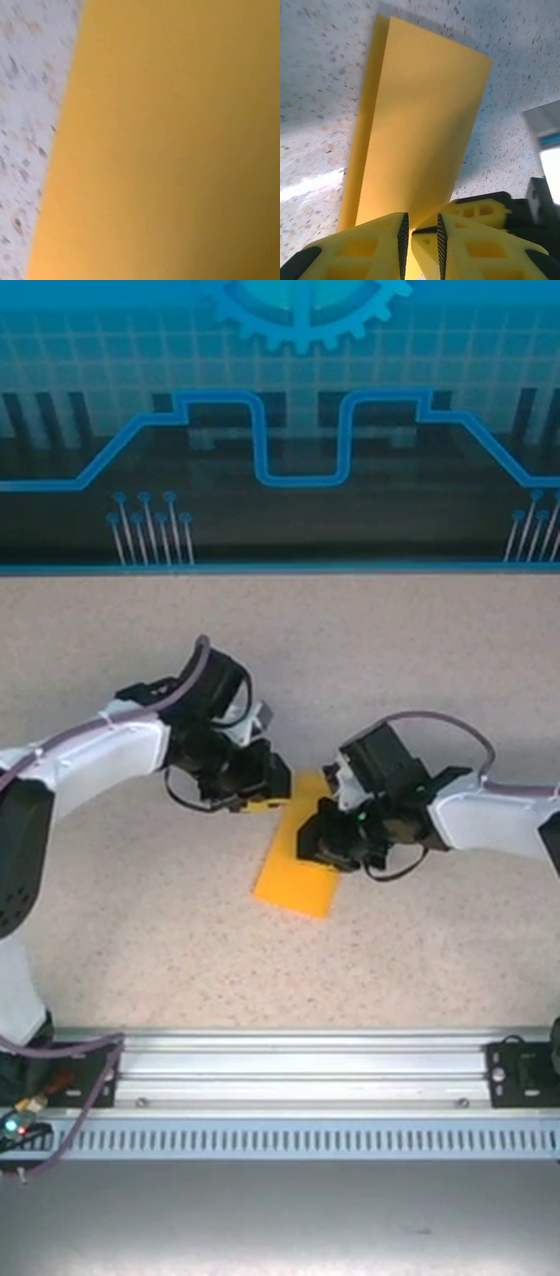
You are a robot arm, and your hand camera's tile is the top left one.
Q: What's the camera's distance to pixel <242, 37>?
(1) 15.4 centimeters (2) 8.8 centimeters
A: (2)
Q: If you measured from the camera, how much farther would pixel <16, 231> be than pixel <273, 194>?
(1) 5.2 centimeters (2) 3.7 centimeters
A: (1)
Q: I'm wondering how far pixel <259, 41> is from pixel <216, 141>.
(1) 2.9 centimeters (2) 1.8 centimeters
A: (2)
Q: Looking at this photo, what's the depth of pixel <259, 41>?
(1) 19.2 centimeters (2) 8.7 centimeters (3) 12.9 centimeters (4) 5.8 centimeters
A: (2)
